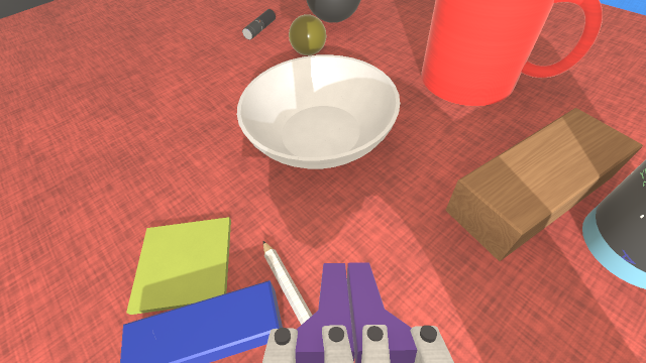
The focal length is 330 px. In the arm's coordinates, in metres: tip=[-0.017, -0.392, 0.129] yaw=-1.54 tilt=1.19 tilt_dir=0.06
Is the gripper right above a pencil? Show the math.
Pencil: at (287, 284)
Going straight down, the gripper lands at: (347, 331)
Error right in the image ≈ -0.034 m
Error up in the image ≈ 0.026 m
Image right, in the arm's axes = (cos(yaw), sin(yaw)) = (cos(-1.54), sin(-1.54)) = (0.031, -1.000)
Image up, in the arm's axes = (-sin(yaw), cos(yaw)) = (1.000, 0.031)
Move = error right × image right + error up × image up = -0.034 × (0.031, -1.000) + 0.026 × (1.000, 0.031) = (0.025, 0.035) m
Goal = tip + move = (-0.017, -0.392) + (0.025, 0.035) = (0.008, -0.357) m
Distance to move = √(0.025² + 0.035²) = 0.043 m
Lined up (within 0.02 m)? 0.043 ≥ 0.02, so no
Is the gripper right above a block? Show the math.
Block: at (204, 329)
Going straight down, the gripper lands at: (347, 331)
Error right in the image ≈ -0.075 m
Error up in the image ≈ -0.001 m
Image right, in the arm's axes = (cos(yaw), sin(yaw)) = (cos(-1.54), sin(-1.54)) = (0.031, -1.000)
Image up, in the arm's axes = (-sin(yaw), cos(yaw)) = (1.000, 0.031)
Move = error right × image right + error up × image up = -0.075 × (0.031, -1.000) + (-0.001) × (1.000, 0.031) = (-0.003, 0.075) m
Goal = tip + move = (-0.017, -0.392) + (-0.003, 0.075) = (-0.020, -0.317) m
Distance to move = √((-0.003)² + 0.075²) = 0.075 m
Lined up (within 0.02 m)? 0.075 ≥ 0.02, so no
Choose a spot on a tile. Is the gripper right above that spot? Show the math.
Tile: at (181, 265)
Going straight down, the gripper lands at: (347, 331)
Error right in the image ≈ -0.105 m
Error up in the image ≈ 0.042 m
Image right, in the arm's axes = (cos(yaw), sin(yaw)) = (cos(-1.54), sin(-1.54)) = (0.031, -1.000)
Image up, in the arm's axes = (-sin(yaw), cos(yaw)) = (1.000, 0.031)
Move = error right × image right + error up × image up = -0.105 × (0.031, -1.000) + 0.042 × (1.000, 0.031) = (0.039, 0.106) m
Goal = tip + move = (-0.017, -0.392) + (0.039, 0.106) = (0.022, -0.286) m
Distance to move = √(0.039² + 0.106²) = 0.113 m
Lined up (within 0.02 m)? 0.113 ≥ 0.02, so no
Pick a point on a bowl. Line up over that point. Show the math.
Bowl: at (318, 110)
Going straight down, the gripper lands at: (347, 331)
Error right in the image ≈ -0.014 m
Error up in the image ≈ 0.188 m
Image right, in the arm's axes = (cos(yaw), sin(yaw)) = (cos(-1.54), sin(-1.54)) = (0.031, -1.000)
Image up, in the arm's axes = (-sin(yaw), cos(yaw)) = (1.000, 0.031)
Move = error right × image right + error up × image up = -0.014 × (0.031, -1.000) + 0.188 × (1.000, 0.031) = (0.188, 0.020) m
Goal = tip + move = (-0.017, -0.392) + (0.188, 0.020) = (0.171, -0.372) m
Distance to move = √(0.188² + 0.020²) = 0.189 m
Lined up before the move (within 0.02 m)? 0.189 ≥ 0.02, so no
